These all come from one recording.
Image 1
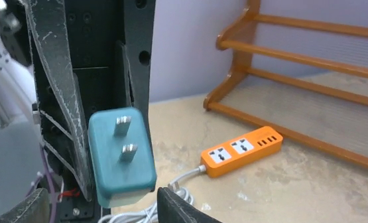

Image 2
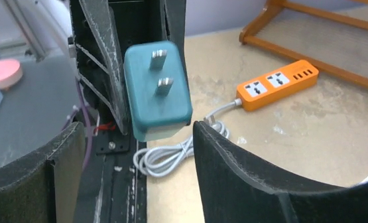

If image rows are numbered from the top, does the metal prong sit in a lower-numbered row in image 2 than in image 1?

Yes

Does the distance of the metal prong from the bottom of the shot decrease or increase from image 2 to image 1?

Decrease

